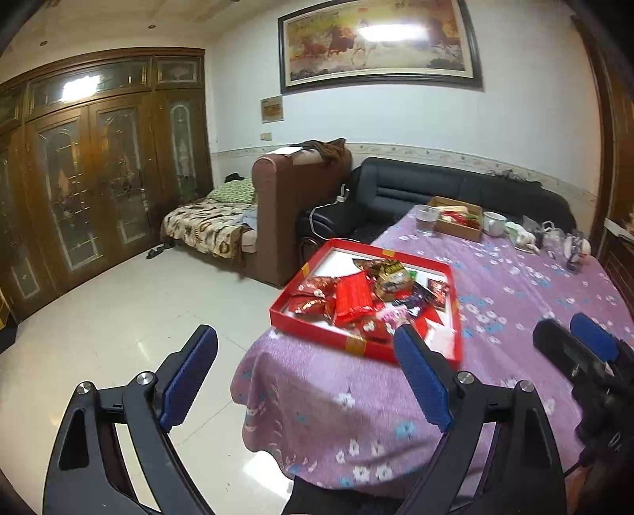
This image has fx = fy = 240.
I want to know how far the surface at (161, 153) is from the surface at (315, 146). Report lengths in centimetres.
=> 208.9 cm
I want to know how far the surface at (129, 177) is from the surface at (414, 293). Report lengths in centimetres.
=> 303.5 cm
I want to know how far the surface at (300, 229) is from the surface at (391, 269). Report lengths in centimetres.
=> 126.3 cm
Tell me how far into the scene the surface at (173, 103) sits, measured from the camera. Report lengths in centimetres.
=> 230.9 cm
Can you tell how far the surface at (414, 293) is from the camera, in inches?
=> 13.5 in
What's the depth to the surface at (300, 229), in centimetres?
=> 161.5 cm
